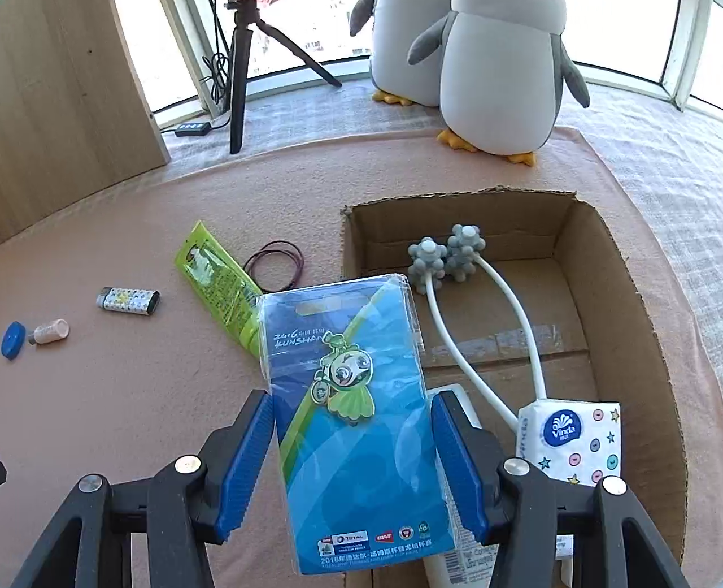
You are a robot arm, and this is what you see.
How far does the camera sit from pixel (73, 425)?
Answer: 215 mm.
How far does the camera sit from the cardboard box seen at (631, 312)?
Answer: 160 mm.
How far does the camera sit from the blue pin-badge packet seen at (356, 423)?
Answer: 112 mm.
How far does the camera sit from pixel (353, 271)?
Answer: 210 mm.
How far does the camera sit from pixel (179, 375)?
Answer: 233 mm.
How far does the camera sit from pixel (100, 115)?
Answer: 329 mm.
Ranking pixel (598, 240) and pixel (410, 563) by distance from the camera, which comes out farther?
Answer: Pixel (598, 240).
